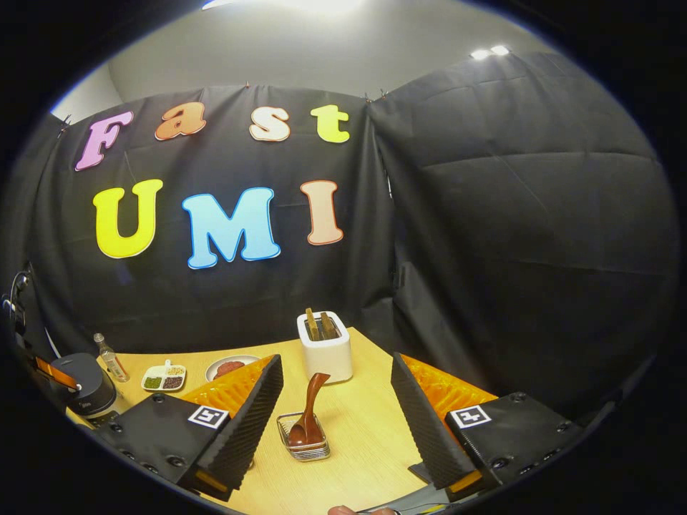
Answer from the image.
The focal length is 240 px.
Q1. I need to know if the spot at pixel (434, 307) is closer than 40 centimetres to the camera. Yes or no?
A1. No

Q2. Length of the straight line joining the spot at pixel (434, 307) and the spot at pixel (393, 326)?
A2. 21.8 centimetres

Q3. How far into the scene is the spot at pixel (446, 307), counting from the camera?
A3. 83.6 centimetres

